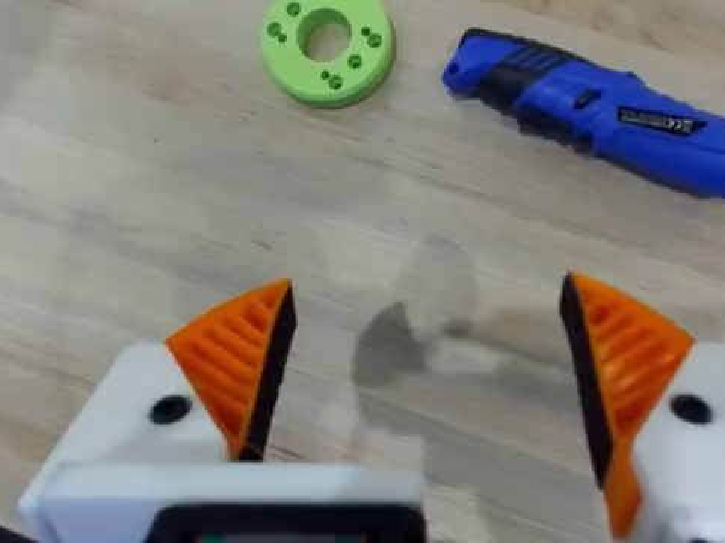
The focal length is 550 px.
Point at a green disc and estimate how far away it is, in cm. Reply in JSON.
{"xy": [333, 83], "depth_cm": 37.1}
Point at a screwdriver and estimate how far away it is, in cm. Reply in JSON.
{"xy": [583, 104], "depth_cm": 33.2}
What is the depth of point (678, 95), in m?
0.37
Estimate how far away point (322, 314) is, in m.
0.37
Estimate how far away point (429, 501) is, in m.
0.36
